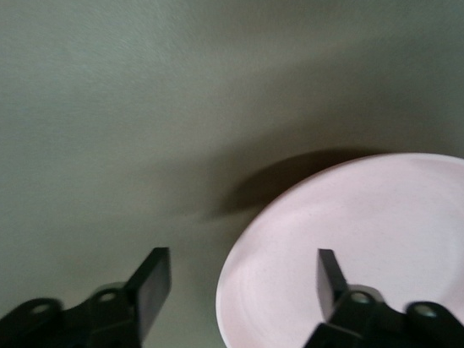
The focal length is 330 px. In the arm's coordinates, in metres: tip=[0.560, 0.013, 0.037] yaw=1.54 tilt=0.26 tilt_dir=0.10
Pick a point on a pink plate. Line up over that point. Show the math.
Pink plate: at (418, 226)
Going straight down, the gripper lands at: (243, 244)
Offset right in the image ≈ 0.112 m
Offset up in the image ≈ -0.005 m, after correcting for the viewing angle (in raw pixels, the point is above the landing spot)
Image right, in the arm's axes = (cos(yaw), sin(yaw)) = (cos(1.54), sin(1.54)) = (0.031, 1.000)
Image up, in the arm's axes = (-sin(yaw), cos(yaw)) = (-1.000, 0.031)
Move = offset right × image right + offset up × image up = 0.112 × (0.031, 1.000) + (-0.005) × (-1.000, 0.031) = (0.008, 0.112) m
New position = tip + move = (0.560, 0.013) + (0.008, 0.112) = (0.568, 0.125) m
Distance to move = √(0.008² + 0.112²) = 0.112 m
Lined up before moving (within 0.02 m)? 0.112 ≥ 0.02, so no
